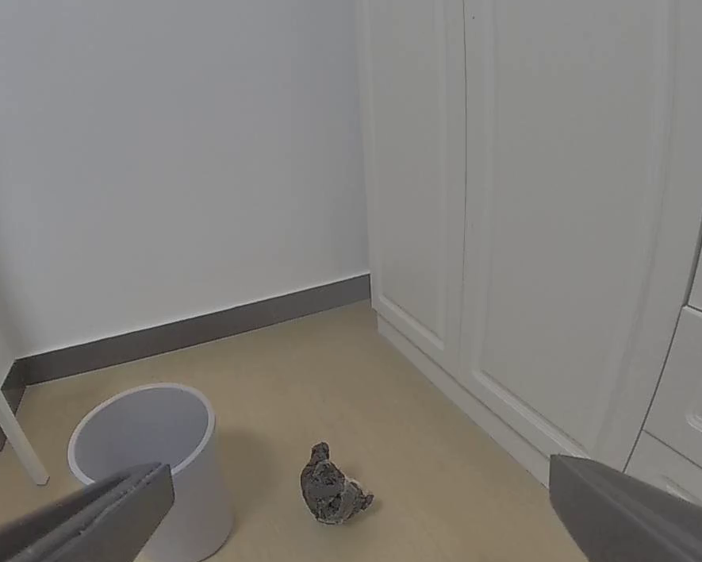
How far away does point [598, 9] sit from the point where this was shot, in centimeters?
Roughly 37 cm
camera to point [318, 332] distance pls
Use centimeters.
Roughly 125 cm
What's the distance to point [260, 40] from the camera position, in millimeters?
Roughly 977 mm
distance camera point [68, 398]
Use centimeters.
Roughly 96 cm
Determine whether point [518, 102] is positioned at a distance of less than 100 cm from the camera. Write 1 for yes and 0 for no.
1
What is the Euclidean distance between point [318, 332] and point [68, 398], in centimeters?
Roughly 75 cm
